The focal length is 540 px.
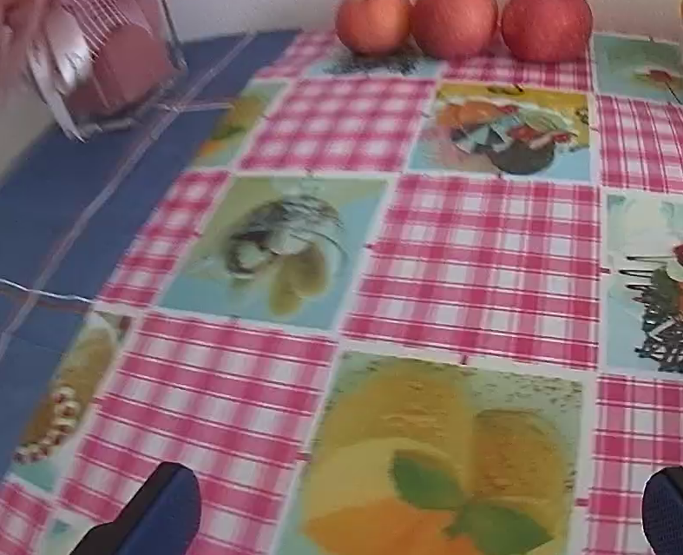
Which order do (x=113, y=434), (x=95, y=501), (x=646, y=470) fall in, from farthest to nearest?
(x=113, y=434) → (x=95, y=501) → (x=646, y=470)

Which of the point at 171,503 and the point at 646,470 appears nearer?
the point at 171,503

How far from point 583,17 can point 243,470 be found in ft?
1.340

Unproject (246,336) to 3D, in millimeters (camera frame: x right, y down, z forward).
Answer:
(-50, 30, 275)

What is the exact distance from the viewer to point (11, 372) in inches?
11.82

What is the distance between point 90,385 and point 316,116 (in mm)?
249

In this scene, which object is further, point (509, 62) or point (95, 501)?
point (509, 62)

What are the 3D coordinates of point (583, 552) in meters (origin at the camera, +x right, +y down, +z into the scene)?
(0.090, 0.105, 0.168)

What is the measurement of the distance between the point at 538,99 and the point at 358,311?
8.67 inches

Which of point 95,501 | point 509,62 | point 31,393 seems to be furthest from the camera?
point 509,62

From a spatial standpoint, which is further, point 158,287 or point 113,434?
point 158,287

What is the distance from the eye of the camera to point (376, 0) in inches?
16.80

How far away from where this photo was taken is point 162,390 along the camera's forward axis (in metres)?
0.264

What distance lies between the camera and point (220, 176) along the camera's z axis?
1.236ft

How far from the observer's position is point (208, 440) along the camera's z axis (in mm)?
239

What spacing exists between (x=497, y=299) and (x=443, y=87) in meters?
0.208

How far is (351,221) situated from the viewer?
31.4cm

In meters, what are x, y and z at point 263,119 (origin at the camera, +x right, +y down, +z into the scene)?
(-0.064, -0.126, 0.411)

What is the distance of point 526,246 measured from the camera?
274 millimetres

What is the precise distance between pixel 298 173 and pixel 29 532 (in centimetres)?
27.6

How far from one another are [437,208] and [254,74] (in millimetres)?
276

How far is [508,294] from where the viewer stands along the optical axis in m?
0.257

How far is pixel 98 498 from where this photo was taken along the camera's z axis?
0.751ft
